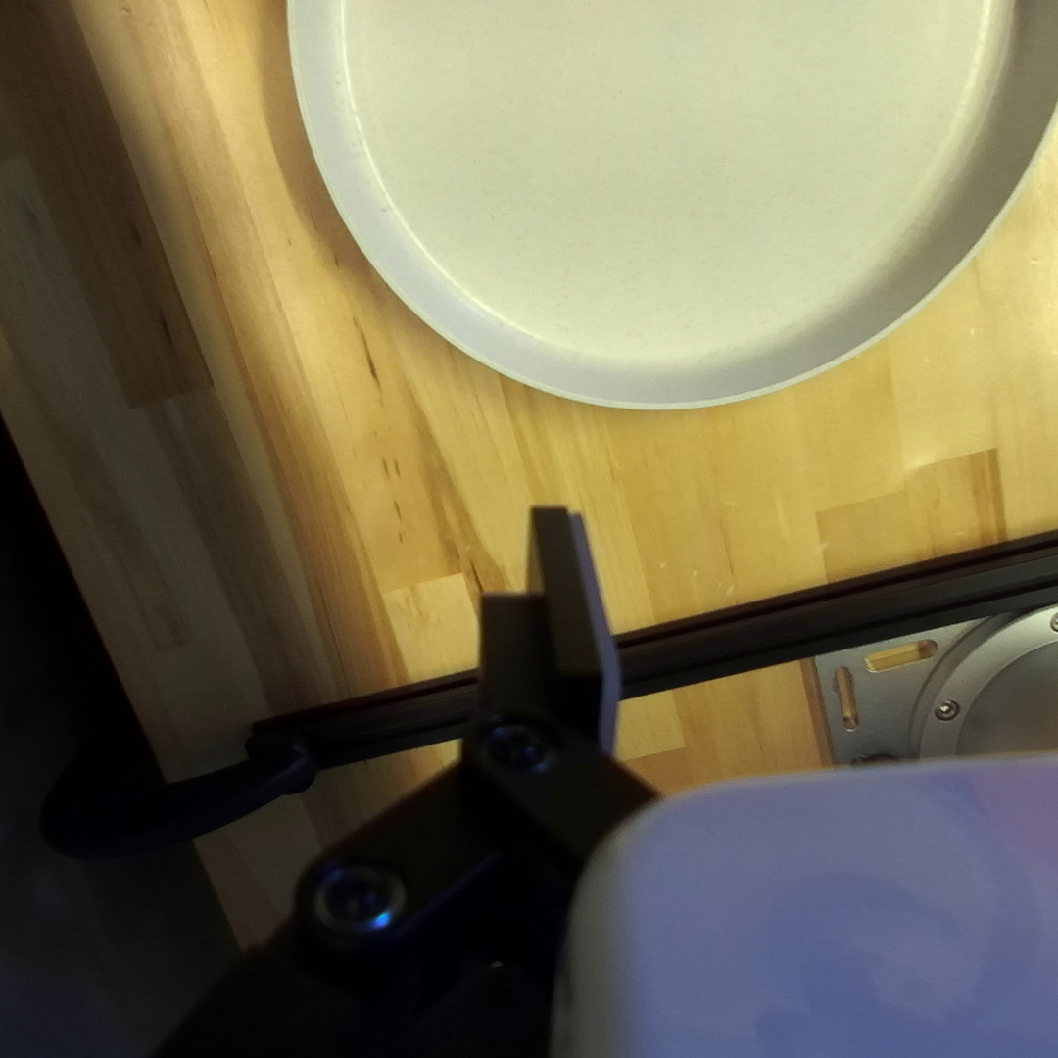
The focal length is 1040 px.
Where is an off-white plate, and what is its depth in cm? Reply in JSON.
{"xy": [666, 189], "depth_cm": 36.1}
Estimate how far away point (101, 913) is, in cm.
50.2
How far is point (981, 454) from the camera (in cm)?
39.5
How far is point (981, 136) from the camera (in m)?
0.348
